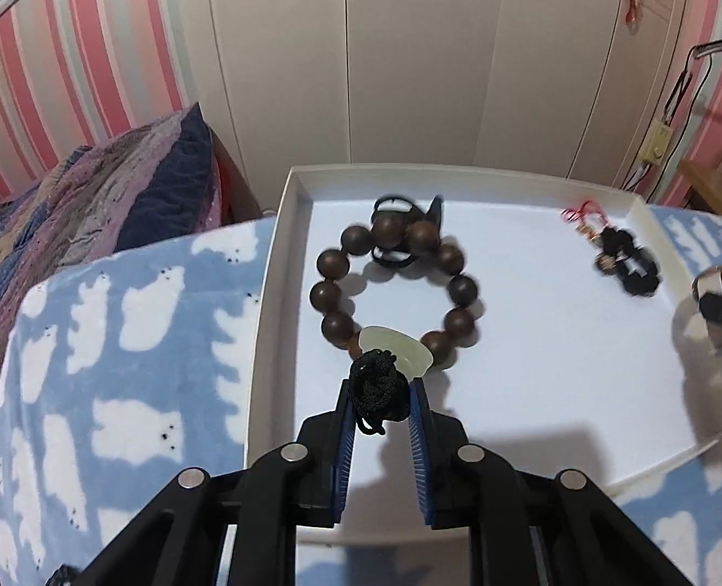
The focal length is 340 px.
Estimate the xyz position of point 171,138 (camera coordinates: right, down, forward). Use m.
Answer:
(-0.588, -0.477, 0.841)

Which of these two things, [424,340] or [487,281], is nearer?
[424,340]

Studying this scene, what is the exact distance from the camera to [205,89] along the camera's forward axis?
0.705 m

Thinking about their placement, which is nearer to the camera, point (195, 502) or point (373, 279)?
point (195, 502)

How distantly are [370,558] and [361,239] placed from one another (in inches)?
6.78

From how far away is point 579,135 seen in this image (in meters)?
0.916

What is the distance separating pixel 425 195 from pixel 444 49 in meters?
0.739

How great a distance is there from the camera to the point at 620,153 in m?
0.975

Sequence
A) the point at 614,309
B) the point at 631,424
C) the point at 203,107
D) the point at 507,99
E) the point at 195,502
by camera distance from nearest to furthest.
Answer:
the point at 195,502 → the point at 631,424 → the point at 614,309 → the point at 203,107 → the point at 507,99

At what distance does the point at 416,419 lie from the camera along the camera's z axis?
0.095 meters

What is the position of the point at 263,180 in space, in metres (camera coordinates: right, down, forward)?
(-0.303, -0.348, 0.976)

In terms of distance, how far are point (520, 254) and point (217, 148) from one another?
35.93 inches

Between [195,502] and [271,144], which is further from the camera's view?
[271,144]

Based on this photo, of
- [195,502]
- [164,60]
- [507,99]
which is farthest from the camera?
[164,60]

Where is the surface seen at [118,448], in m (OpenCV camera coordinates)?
(-0.152, 0.093, 0.152)

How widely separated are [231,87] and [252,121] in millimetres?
123

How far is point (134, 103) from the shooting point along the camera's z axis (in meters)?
1.114

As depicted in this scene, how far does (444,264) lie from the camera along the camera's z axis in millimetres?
187

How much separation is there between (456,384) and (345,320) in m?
0.073

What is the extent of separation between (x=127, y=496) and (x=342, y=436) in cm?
16.5

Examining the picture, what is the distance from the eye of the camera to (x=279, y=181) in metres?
0.989

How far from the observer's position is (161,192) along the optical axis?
0.656 meters

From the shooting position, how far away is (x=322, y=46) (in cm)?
67.6
